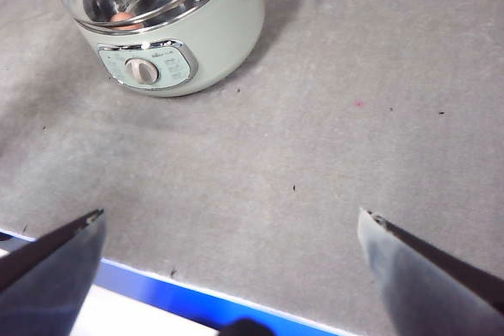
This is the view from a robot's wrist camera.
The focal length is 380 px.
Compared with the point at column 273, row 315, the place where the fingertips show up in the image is higher.
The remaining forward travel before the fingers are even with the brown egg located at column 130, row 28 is 32.8 cm.
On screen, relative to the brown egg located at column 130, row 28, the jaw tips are lower.
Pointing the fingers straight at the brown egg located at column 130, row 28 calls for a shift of 12.1 cm to the left and 3.8 cm up.
